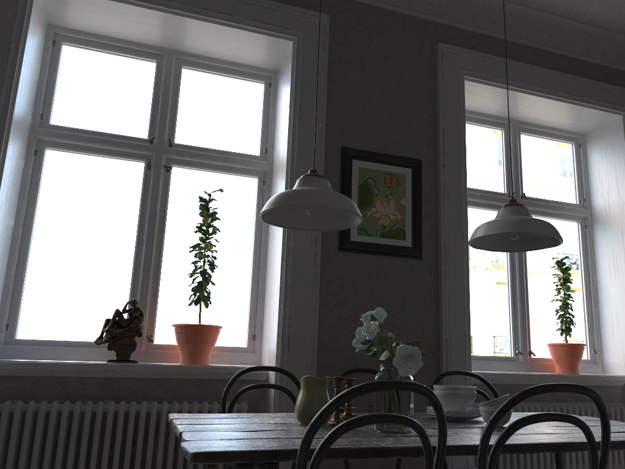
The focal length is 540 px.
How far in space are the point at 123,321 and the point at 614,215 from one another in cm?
339

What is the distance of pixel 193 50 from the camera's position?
3.30 metres

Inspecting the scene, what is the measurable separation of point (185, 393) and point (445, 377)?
1.37 meters

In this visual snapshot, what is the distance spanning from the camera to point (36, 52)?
289 cm

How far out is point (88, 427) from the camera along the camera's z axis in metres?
2.53

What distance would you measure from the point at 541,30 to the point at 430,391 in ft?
11.0

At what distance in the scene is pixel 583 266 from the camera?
13.4 feet

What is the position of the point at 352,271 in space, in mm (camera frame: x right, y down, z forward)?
(93, 206, 3012)

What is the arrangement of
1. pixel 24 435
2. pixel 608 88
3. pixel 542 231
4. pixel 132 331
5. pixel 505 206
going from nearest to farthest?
pixel 542 231, pixel 505 206, pixel 24 435, pixel 132 331, pixel 608 88

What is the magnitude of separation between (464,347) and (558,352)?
3.09ft

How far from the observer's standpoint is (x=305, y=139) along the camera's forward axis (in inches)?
120

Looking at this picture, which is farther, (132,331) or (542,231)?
(132,331)

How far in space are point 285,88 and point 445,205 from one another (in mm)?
1191

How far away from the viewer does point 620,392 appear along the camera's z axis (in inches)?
147

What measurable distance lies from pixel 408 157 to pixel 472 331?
16.6 feet

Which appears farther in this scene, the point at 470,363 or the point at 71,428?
the point at 470,363

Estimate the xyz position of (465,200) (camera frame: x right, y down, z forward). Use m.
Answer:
(0.80, -0.21, 3.33)

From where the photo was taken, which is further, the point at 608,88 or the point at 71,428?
the point at 608,88

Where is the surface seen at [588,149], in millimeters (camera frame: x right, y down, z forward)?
(1990, -667, 4266)

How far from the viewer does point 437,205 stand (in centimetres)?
329

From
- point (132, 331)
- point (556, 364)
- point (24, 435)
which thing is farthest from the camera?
point (556, 364)

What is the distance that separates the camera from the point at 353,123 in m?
3.20

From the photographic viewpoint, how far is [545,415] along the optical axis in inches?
56.5
